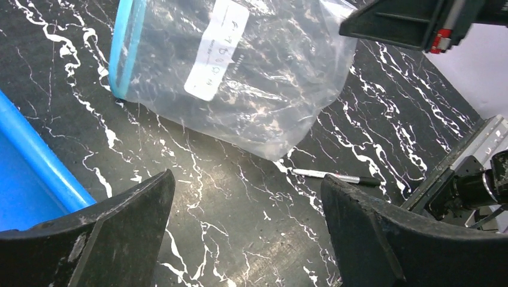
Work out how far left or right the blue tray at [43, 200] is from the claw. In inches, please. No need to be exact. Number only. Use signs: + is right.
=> -10
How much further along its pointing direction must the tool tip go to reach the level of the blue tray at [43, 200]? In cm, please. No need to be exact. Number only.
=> 6
